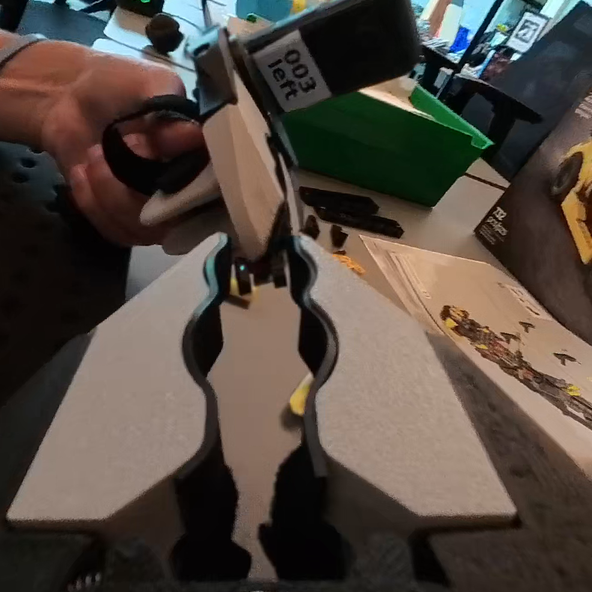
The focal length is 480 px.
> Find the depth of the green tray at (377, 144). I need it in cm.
Roughly 55.6cm
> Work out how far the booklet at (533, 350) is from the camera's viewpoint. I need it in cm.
Roughly 43.0cm
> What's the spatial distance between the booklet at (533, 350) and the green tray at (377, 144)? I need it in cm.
Roughly 27.7cm
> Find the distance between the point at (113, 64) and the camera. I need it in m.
Roughly 0.236m
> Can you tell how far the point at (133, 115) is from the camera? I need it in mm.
Roughly 190mm
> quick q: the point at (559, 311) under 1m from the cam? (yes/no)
Yes
